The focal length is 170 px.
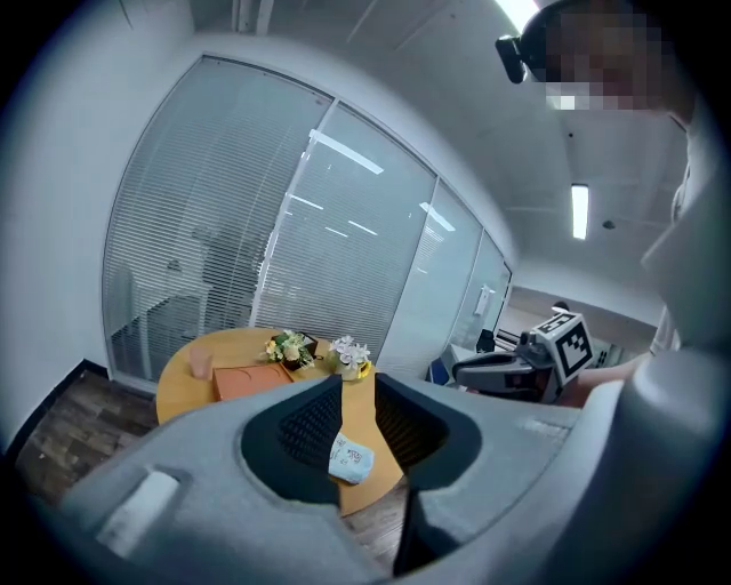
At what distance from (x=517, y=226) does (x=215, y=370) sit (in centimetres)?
443.4

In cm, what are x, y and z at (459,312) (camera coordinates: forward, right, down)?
(214.2, 130.3, 28.5)

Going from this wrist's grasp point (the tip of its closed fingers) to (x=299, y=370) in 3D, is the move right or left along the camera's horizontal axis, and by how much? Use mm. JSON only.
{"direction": "left", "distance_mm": 294}

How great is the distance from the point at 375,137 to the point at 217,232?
1.248 metres

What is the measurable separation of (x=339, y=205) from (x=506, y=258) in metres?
3.294

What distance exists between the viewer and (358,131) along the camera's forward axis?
3.177 ft

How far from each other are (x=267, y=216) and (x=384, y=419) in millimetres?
1087

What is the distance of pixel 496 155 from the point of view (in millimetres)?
1662

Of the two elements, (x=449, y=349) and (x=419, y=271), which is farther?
(x=449, y=349)

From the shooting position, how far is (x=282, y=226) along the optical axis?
36.61 inches

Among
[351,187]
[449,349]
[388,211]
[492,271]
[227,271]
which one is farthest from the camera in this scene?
[492,271]

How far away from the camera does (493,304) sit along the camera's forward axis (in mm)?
2811

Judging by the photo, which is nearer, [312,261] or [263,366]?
[263,366]

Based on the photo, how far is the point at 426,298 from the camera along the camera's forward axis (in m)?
1.714

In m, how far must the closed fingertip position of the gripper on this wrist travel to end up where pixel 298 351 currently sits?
0.619

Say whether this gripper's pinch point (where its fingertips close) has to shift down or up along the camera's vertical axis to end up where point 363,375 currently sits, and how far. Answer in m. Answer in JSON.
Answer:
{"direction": "down", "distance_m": 0.342}

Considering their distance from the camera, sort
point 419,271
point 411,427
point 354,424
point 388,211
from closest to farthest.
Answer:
1. point 411,427
2. point 354,424
3. point 388,211
4. point 419,271

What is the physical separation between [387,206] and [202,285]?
1347 millimetres

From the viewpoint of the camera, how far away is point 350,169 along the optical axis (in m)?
1.028

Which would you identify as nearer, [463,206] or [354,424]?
[354,424]

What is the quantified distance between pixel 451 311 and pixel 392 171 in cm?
171.0

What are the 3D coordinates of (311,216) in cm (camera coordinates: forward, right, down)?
(99.5, -31.9, -46.4)

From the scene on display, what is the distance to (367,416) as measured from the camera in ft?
1.883

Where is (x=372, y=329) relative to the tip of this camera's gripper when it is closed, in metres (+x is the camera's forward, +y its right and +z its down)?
(1.344, 0.077, 0.275)

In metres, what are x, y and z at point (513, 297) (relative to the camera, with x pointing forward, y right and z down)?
(3.551, 3.794, 0.158)

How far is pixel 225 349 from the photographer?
2.080 ft

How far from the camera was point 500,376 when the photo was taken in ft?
0.564
